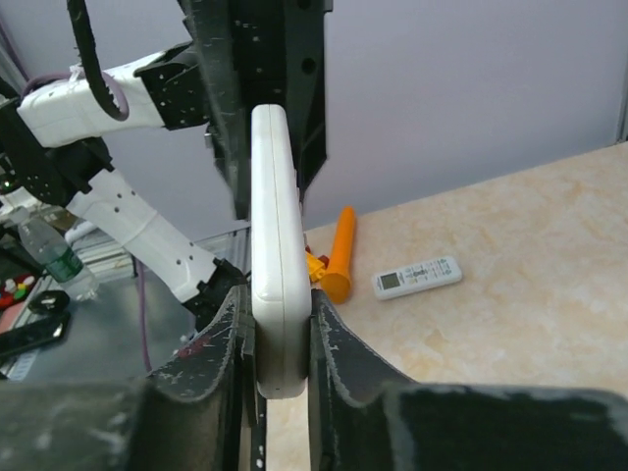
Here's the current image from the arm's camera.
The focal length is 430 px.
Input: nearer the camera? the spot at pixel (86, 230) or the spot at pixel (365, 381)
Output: The spot at pixel (365, 381), by the look of it.
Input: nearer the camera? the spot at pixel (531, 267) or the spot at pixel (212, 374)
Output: The spot at pixel (212, 374), by the look of it.
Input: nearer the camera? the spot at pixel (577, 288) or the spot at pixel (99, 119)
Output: The spot at pixel (99, 119), by the look of it.
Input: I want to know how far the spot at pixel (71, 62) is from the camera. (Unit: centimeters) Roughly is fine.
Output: 69 centimeters, roughly.
